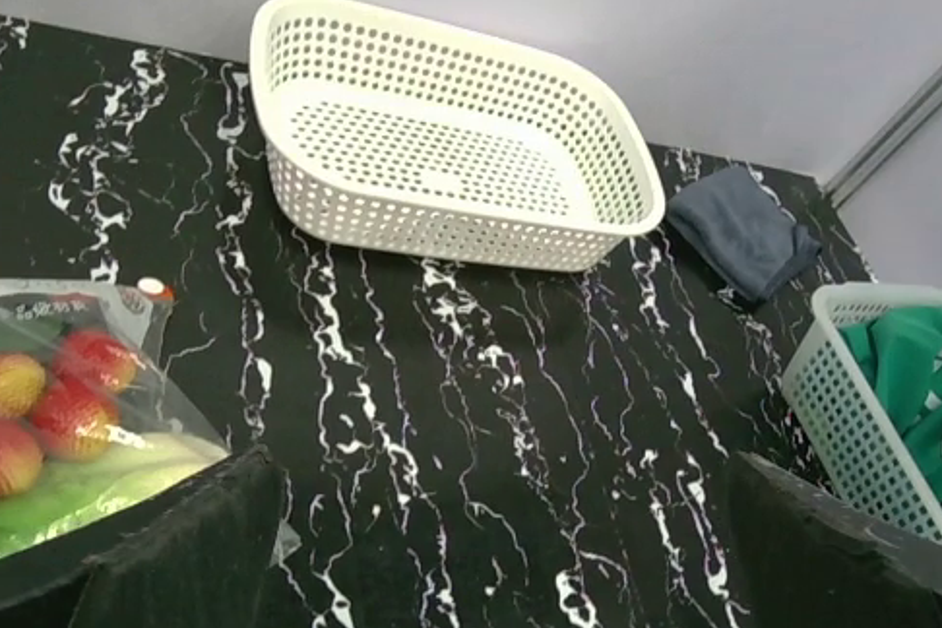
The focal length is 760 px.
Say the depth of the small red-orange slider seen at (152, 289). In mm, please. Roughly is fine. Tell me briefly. About 497 millimeters from the camera.
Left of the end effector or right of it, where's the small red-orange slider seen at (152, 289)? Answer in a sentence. I'd say left.
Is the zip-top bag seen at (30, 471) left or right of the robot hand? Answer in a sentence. The answer is left.
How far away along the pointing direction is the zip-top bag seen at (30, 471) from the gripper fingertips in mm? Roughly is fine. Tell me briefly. About 93 millimeters, forward only.
